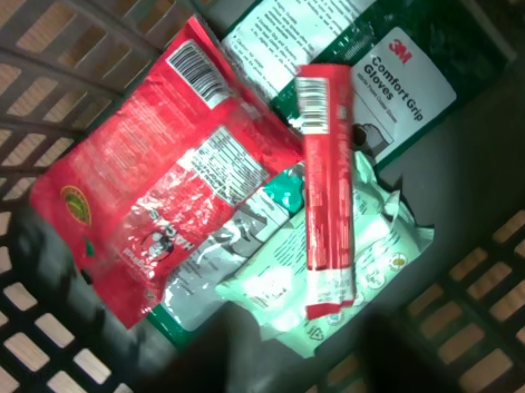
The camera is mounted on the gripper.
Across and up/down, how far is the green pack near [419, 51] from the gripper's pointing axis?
right: 7.9 cm, up: 5.2 cm
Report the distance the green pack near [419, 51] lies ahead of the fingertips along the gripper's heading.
~17.2 cm
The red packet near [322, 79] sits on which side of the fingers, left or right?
right
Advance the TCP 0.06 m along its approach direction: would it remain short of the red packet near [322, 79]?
yes
